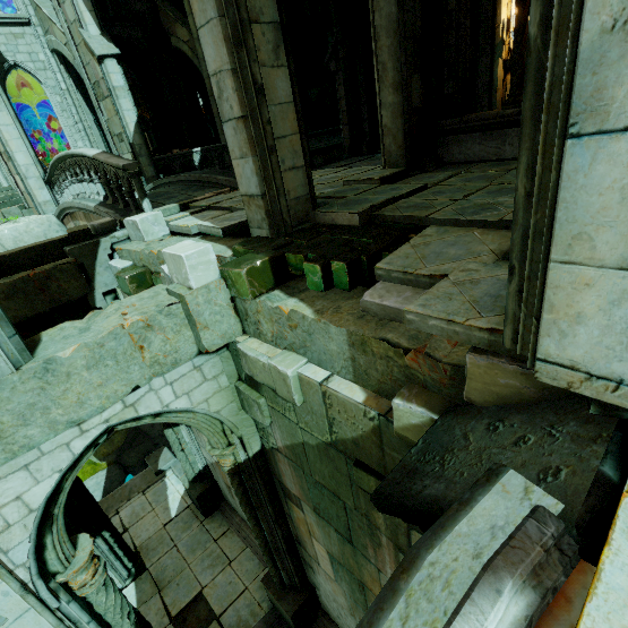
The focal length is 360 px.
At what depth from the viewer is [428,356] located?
2528 mm

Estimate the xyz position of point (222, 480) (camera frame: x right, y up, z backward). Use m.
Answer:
(-2.42, -4.39, -9.42)

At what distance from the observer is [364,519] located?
4077 mm

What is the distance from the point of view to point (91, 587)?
437 cm

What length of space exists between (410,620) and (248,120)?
479 centimetres

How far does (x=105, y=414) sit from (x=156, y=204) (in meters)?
7.71

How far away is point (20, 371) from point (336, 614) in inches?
287

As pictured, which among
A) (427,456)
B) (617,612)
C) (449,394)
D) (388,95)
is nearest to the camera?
(617,612)

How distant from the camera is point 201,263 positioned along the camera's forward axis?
4.01 metres

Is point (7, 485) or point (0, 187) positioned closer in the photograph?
point (7, 485)

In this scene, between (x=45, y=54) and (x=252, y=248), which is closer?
(x=252, y=248)

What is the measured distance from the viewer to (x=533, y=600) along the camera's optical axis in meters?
1.02

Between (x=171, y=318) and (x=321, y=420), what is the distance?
2024mm

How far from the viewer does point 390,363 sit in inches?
111

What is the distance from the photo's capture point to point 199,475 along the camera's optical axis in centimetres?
1003

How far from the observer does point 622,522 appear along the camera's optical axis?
1.06m

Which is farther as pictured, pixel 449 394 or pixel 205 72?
pixel 205 72

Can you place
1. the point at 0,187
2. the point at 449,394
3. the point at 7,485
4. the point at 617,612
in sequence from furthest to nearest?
the point at 0,187
the point at 7,485
the point at 449,394
the point at 617,612

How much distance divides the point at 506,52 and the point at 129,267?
9.25 m

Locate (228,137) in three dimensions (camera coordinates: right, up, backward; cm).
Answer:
(-111, 228, -474)

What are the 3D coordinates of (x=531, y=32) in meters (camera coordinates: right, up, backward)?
(0.72, 0.94, -1.23)

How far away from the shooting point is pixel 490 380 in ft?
6.87

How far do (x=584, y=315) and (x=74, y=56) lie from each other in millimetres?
21310
